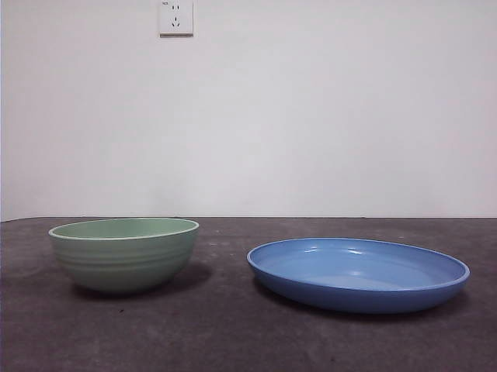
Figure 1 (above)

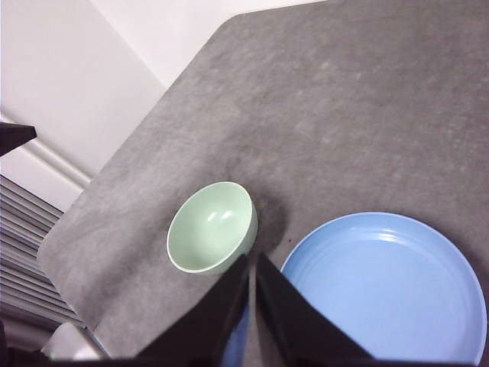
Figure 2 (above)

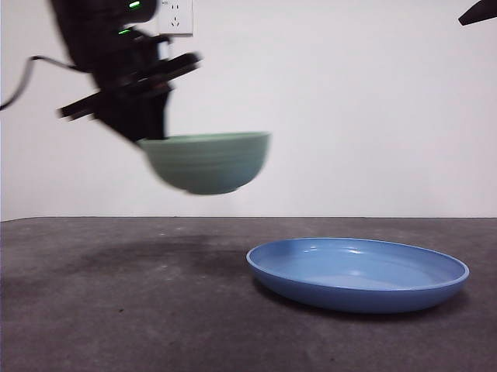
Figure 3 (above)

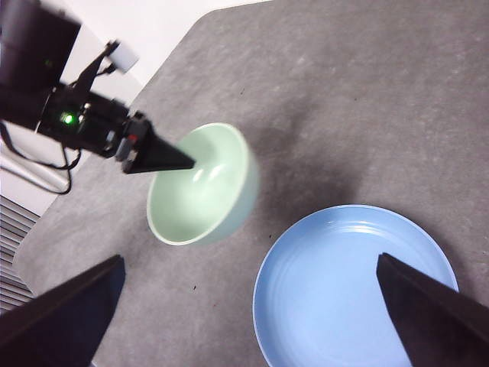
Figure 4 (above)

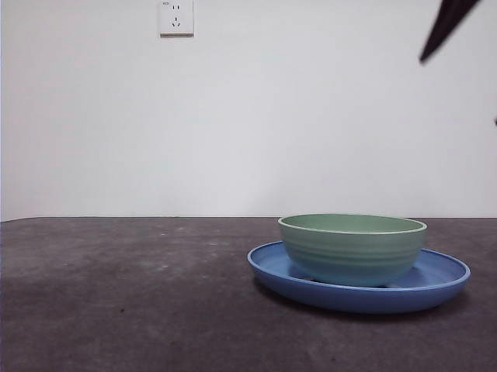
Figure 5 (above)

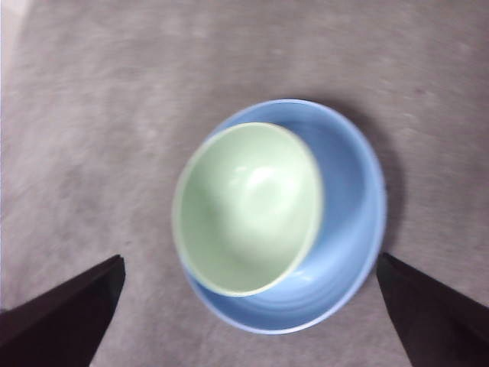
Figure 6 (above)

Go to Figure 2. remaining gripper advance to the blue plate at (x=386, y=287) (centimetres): 18.8
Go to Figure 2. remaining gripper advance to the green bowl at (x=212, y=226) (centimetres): 36.0
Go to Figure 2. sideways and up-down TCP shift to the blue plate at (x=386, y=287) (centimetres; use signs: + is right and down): 13.9, 15.7
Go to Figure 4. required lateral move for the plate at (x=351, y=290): right
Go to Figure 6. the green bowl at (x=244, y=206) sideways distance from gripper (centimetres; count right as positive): -0.6
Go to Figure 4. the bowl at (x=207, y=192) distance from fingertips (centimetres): 30.1
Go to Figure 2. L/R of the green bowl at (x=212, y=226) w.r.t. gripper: left
